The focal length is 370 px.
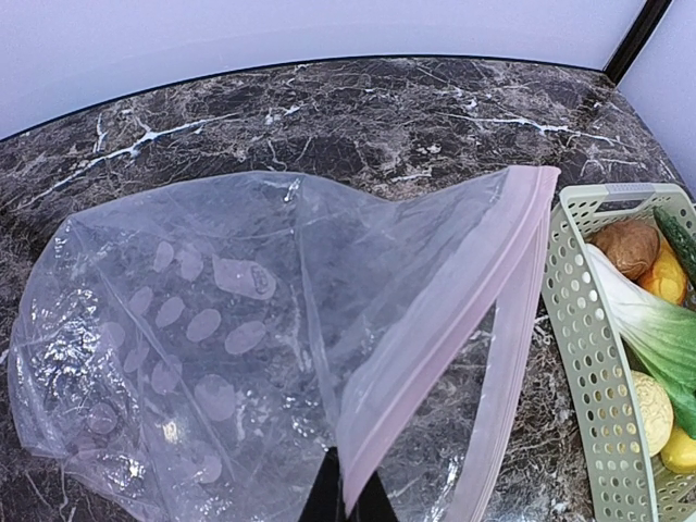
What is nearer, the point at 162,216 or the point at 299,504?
the point at 299,504

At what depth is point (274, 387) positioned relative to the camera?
256mm

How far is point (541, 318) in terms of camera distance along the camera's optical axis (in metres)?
0.296

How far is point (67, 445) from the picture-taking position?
0.220 metres

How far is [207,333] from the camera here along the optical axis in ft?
0.878

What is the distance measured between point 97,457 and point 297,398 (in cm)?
17.0

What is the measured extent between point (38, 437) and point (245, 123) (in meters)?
0.365

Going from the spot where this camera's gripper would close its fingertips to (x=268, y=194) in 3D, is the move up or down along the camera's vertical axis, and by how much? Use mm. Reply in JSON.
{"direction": "up", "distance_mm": 115}

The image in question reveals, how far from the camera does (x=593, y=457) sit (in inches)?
8.96

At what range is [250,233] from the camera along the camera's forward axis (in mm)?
306

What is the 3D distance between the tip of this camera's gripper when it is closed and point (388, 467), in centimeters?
17.7

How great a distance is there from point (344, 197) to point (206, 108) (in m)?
0.199

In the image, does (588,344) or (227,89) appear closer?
(588,344)

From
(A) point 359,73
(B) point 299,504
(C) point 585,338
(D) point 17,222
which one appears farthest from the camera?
(A) point 359,73

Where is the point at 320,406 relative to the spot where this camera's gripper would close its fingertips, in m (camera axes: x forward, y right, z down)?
(0.157, -0.016, 0.047)

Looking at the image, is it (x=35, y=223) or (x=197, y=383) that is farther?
(x=35, y=223)

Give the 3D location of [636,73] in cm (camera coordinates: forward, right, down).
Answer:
(49.1, 57.1, -36.2)

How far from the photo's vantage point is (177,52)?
385mm

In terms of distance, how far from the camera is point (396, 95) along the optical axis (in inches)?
15.97

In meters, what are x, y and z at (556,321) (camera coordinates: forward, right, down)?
(0.283, 0.188, 0.051)

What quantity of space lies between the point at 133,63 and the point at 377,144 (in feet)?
1.074

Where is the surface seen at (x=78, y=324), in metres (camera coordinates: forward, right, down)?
(0.261, -0.221, 0.053)

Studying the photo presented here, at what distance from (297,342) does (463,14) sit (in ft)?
1.557

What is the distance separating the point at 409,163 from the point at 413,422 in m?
0.241

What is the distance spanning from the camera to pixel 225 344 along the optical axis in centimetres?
26.6

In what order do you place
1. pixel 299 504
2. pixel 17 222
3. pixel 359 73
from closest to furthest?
pixel 299 504 → pixel 17 222 → pixel 359 73

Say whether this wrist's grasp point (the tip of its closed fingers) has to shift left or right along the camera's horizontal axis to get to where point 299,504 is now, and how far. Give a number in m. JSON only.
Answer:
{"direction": "left", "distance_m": 0.030}
